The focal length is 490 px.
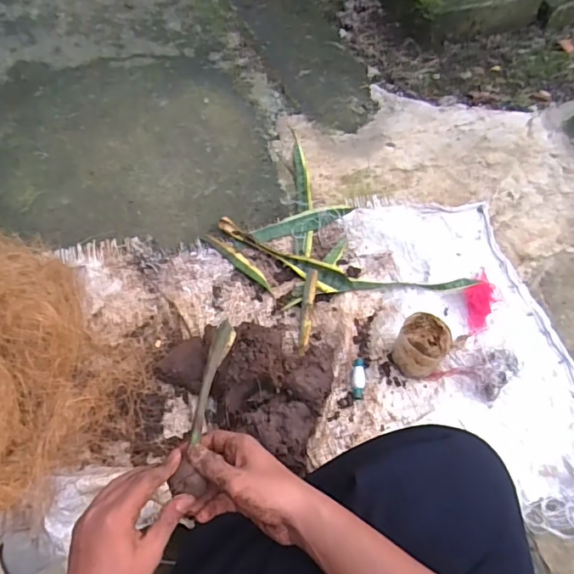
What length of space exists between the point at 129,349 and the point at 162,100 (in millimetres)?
545

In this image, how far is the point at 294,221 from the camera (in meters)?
0.834

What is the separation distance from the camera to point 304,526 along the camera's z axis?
0.419 m

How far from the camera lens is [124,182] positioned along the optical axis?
0.876 meters

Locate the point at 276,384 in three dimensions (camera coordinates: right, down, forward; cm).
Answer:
(-1.4, 12.5, 63.0)

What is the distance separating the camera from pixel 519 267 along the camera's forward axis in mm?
815

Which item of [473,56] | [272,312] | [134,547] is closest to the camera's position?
[134,547]

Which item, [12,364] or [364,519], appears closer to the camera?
[364,519]

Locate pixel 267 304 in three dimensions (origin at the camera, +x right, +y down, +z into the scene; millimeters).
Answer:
(-32, 28, 776)

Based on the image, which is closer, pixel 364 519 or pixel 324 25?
pixel 364 519

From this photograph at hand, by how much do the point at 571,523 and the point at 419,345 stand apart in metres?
0.299

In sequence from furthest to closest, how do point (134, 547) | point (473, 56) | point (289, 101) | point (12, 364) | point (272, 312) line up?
point (473, 56) → point (289, 101) → point (272, 312) → point (12, 364) → point (134, 547)

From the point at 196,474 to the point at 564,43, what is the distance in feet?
4.096

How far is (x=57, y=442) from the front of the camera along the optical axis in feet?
1.901

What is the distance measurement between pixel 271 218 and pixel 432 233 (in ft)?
0.918

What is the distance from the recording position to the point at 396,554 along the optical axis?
392 mm

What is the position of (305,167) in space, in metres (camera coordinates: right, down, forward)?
(0.034, -0.221, 0.903)

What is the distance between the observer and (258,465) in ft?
1.485

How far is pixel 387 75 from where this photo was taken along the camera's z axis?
42.86 inches

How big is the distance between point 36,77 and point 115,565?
96.6cm

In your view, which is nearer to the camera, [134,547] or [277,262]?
[134,547]

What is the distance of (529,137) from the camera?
93.3cm

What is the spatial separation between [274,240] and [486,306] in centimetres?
36.0
